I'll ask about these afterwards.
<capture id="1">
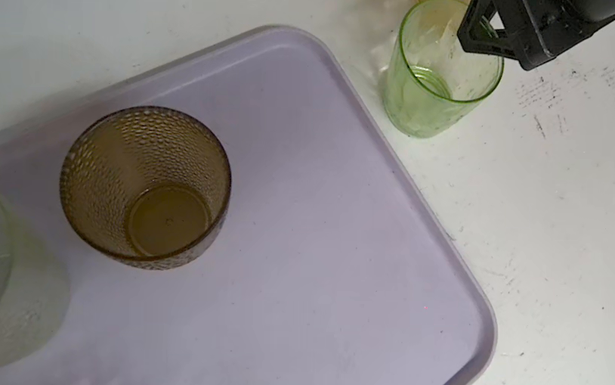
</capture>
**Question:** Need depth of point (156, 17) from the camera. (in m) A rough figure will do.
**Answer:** About 0.39 meters from the camera.

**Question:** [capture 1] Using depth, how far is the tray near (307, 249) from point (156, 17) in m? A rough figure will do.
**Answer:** approx 0.18 meters

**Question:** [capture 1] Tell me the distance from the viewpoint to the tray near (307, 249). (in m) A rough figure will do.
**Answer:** It's 0.35 meters away.

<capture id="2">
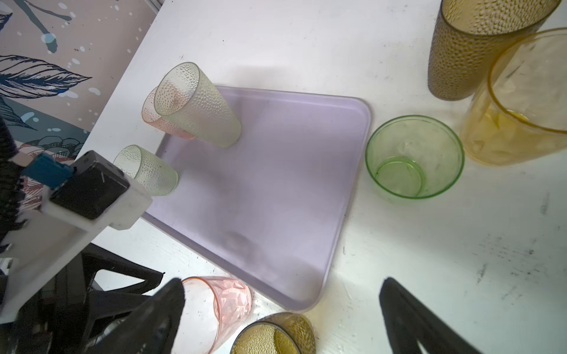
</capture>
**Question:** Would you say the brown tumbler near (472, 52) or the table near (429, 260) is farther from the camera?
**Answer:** Probably the table.

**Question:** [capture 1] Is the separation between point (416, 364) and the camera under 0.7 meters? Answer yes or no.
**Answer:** yes

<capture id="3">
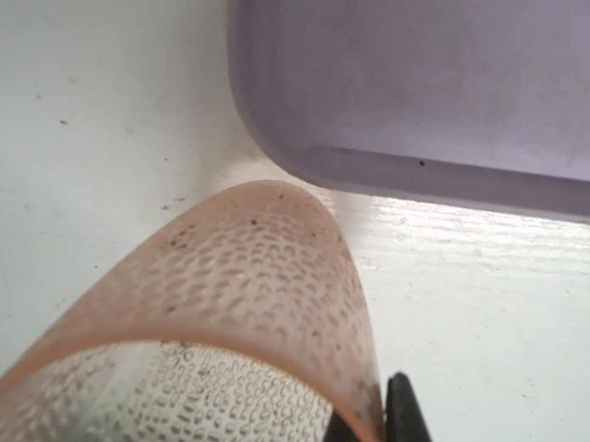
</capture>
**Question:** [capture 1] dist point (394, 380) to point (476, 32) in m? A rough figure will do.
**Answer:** Around 0.22 meters, point to point.

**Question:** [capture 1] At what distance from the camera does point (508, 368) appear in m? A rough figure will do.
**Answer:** Roughly 0.34 meters from the viewpoint.

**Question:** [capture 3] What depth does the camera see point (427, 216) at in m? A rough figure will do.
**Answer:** Approximately 0.14 meters.

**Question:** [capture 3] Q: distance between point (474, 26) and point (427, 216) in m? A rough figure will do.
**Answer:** They're about 0.06 meters apart.

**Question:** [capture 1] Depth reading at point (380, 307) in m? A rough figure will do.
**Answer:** 0.34 meters from the camera.

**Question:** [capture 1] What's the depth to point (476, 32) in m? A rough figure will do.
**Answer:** About 0.33 meters from the camera.

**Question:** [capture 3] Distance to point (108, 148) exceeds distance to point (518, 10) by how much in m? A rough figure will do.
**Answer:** Around 0.05 meters deeper.

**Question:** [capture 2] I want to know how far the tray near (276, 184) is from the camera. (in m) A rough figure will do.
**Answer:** The tray near (276, 184) sits about 0.30 meters away.

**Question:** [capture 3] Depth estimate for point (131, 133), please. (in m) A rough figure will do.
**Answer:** Point (131, 133) sits about 0.15 meters away.

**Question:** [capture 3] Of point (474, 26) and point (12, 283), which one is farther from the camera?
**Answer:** Point (12, 283), I'd say.

